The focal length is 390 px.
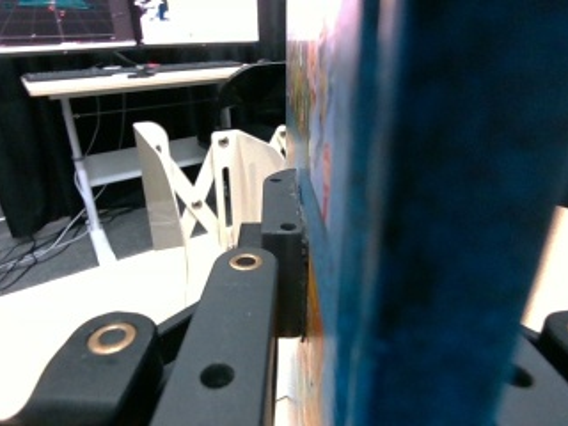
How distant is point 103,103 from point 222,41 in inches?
25.68

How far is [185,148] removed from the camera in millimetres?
2023

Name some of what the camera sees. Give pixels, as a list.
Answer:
- rack [178,187]

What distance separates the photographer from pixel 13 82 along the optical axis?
5.307 feet

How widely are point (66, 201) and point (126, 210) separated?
12.19 inches

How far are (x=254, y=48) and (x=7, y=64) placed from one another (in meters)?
1.152

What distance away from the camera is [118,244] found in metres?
1.839

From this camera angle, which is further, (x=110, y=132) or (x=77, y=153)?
(x=110, y=132)

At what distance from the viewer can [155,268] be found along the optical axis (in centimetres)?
42.1

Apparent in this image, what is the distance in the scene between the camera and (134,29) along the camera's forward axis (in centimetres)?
168.3

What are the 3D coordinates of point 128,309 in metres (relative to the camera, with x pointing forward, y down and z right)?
(0.360, 0.091, -0.145)

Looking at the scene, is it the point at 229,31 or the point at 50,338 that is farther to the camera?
the point at 229,31

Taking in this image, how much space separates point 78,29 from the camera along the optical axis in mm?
1585

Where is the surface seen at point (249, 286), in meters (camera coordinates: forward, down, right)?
(0.073, 0.014, -0.007)

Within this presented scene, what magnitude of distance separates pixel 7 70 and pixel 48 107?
0.650ft

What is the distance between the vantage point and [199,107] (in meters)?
2.144

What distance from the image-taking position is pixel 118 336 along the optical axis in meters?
0.062

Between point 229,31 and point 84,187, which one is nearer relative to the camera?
point 84,187
